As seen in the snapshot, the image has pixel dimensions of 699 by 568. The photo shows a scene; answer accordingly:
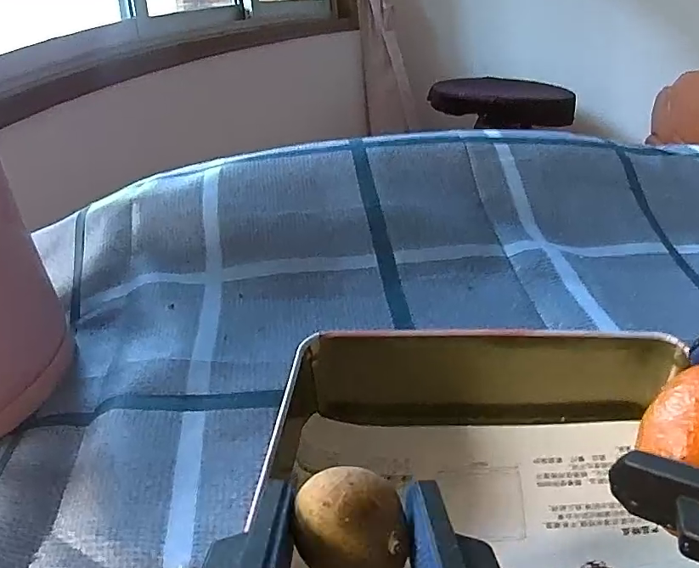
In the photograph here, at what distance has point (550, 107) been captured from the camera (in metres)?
1.872

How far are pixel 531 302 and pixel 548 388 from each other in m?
0.093

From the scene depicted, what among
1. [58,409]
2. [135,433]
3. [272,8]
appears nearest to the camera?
[135,433]

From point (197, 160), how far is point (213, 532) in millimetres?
1394

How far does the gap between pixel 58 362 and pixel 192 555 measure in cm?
15.3

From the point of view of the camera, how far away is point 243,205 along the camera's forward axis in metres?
0.334

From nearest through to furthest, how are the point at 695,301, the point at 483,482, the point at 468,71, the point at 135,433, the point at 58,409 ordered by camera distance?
the point at 483,482 < the point at 135,433 < the point at 58,409 < the point at 695,301 < the point at 468,71

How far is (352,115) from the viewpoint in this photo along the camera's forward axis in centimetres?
228.3

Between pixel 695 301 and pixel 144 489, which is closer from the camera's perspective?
pixel 144 489

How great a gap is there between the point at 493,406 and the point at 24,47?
3.910 feet

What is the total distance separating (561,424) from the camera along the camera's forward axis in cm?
19.7

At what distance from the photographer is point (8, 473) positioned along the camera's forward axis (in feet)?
0.628

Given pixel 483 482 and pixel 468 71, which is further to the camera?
pixel 468 71

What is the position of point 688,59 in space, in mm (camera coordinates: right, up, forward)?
(1521, 1088, 1861)

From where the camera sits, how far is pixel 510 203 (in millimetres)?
342

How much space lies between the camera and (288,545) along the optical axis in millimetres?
96

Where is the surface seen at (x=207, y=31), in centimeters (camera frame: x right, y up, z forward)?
(-41.9, 77.8, 141.6)

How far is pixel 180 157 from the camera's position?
136.2cm

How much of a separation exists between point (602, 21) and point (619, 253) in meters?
2.279

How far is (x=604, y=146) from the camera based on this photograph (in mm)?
371

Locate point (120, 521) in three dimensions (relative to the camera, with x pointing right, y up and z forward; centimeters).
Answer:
(-8.9, -8.8, 17.1)

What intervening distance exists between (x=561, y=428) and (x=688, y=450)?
0.335 feet

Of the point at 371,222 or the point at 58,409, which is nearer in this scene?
the point at 58,409
